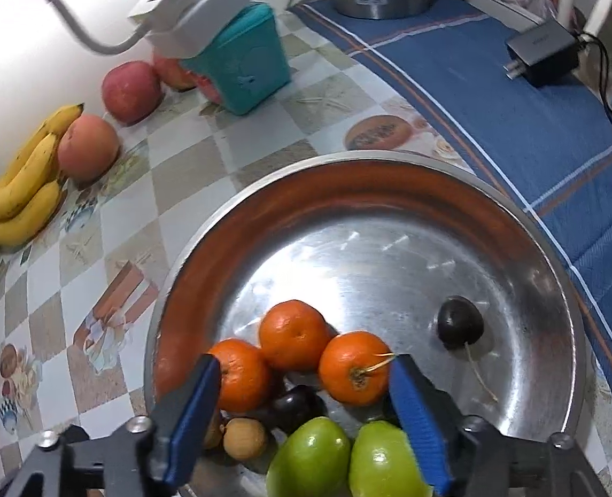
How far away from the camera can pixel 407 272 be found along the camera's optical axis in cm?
18.2

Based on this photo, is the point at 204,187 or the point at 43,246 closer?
the point at 204,187

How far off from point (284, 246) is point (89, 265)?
0.19 meters

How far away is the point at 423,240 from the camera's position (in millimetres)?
185

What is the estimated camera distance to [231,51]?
0.706 feet

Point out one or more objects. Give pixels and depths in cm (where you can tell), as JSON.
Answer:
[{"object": "teal box", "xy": [246, 58], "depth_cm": 23.1}, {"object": "bananas", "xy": [21, 187]}, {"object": "apples", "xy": [88, 149], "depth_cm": 26.6}, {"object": "blue cloth", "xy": [491, 85], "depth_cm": 23.0}, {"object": "steel bowl", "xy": [491, 250], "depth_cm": 16.3}, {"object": "black charger", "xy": [543, 52], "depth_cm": 19.0}]

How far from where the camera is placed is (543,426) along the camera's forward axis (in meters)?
0.11

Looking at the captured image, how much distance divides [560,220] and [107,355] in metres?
0.34

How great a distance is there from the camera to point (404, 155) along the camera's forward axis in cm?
17.6

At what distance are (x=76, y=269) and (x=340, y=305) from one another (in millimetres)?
243

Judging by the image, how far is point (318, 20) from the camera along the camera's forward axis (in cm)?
33.2

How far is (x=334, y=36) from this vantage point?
0.30 m

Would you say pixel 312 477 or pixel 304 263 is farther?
pixel 304 263

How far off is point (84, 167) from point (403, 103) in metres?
0.31

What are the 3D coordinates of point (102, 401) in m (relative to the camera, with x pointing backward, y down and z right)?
(-0.192, 0.111, -0.153)

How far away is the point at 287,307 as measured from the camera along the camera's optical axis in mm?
158

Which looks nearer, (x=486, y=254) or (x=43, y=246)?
(x=486, y=254)

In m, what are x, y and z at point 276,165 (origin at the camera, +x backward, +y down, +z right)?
(-0.237, -0.062, -0.022)
